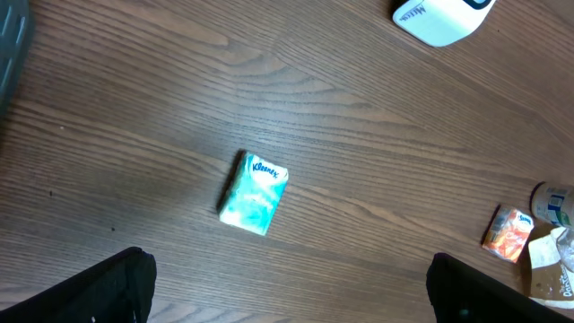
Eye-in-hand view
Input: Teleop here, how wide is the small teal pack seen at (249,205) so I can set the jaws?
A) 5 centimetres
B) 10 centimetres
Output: A)
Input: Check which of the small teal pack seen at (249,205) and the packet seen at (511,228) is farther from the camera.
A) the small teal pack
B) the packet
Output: B)
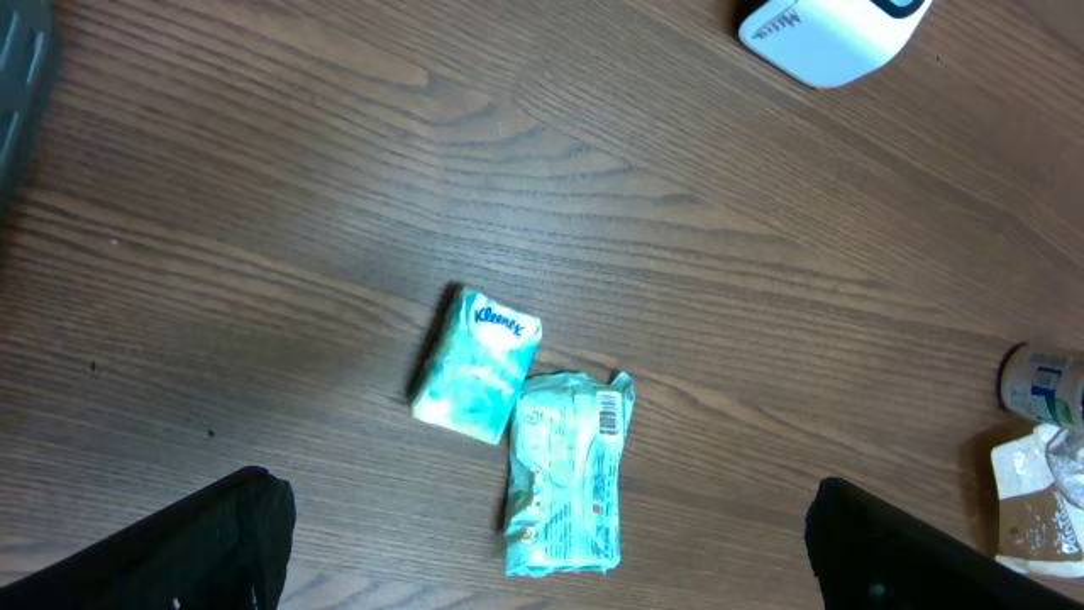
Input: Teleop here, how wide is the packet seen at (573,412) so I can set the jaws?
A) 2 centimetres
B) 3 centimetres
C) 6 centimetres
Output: C)
